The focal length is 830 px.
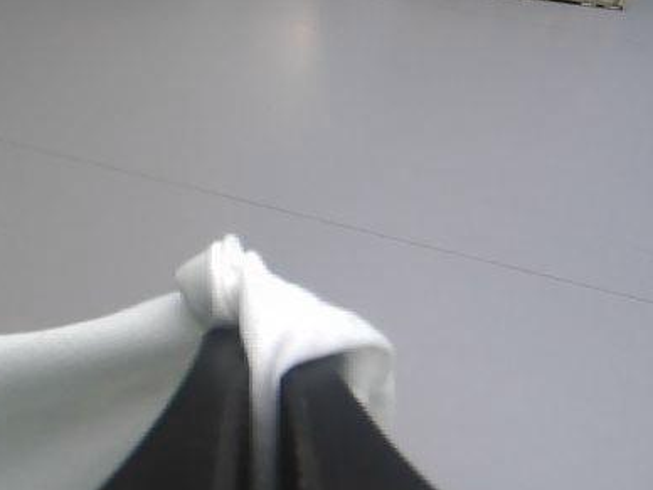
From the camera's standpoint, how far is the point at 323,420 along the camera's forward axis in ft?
0.311

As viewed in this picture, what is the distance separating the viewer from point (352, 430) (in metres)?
0.094

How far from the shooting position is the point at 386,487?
0.081 meters

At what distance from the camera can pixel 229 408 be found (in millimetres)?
97

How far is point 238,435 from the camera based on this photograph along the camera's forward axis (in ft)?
0.308

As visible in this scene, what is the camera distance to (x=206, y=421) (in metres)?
0.093
